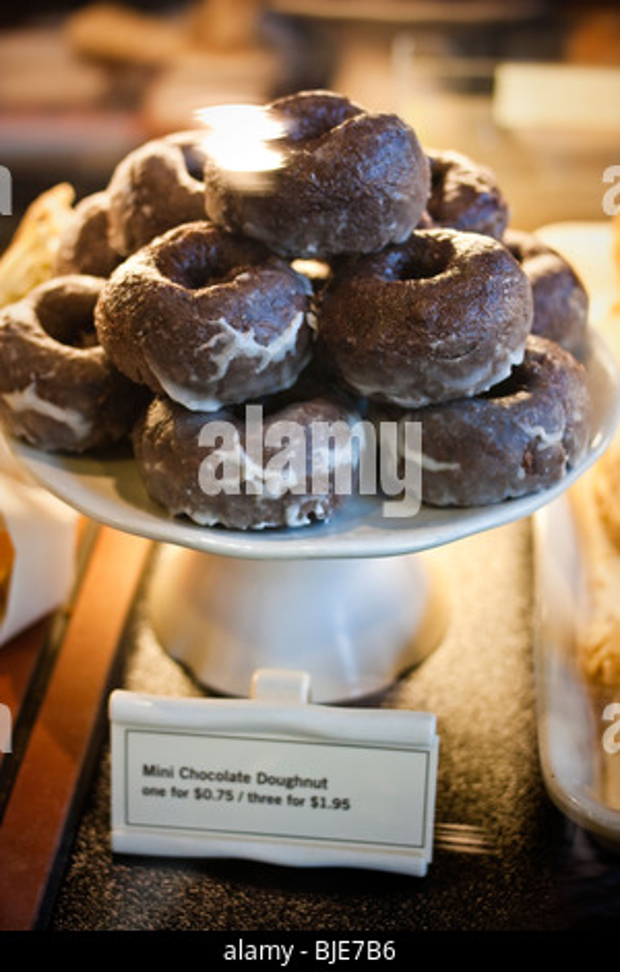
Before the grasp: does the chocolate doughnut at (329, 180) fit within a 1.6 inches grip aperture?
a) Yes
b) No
b) No

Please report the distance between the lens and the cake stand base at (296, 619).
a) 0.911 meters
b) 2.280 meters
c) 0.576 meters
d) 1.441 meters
c) 0.576 meters

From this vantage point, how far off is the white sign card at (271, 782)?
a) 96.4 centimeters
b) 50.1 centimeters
b) 50.1 centimeters

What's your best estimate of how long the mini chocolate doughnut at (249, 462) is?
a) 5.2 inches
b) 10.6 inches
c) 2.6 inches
c) 2.6 inches

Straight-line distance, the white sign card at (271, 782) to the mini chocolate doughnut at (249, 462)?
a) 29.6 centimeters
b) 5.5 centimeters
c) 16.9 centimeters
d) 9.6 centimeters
d) 9.6 centimeters

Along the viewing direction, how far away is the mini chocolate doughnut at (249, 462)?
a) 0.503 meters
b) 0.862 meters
a) 0.503 meters

